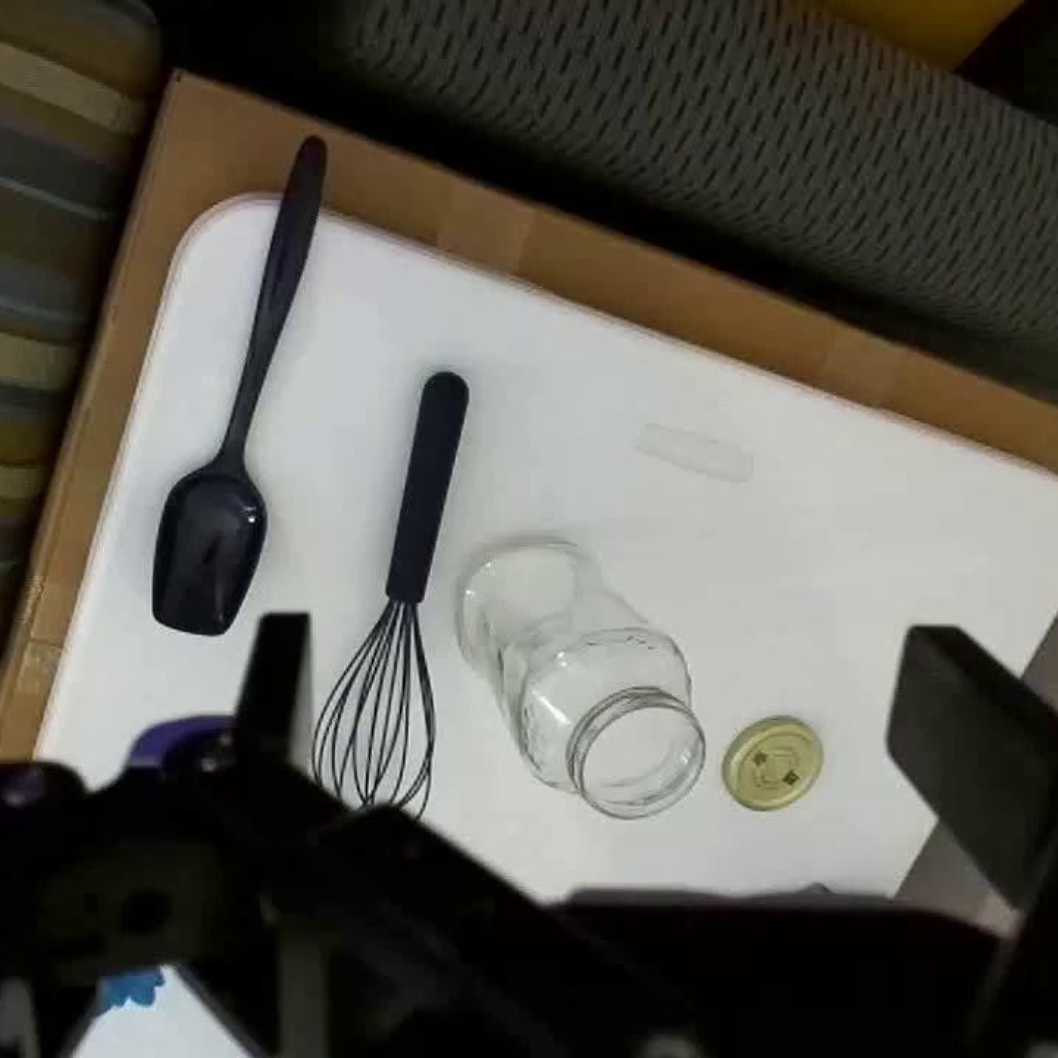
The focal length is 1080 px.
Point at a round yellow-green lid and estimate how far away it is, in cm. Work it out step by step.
Location: (775, 754)
Opposite edges: (728, 785), (817, 741)
Apparent size = √((817 − 728)² + (785 − 741)²) = 99 px
True size ≈ 6.5 cm
Distance from the camera = focal length × true size ÷ apparent size = 1080 × 6.5 ÷ 99 = 70.9 cm
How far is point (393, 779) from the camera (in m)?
0.655
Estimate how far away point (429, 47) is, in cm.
57.5
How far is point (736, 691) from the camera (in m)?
0.682
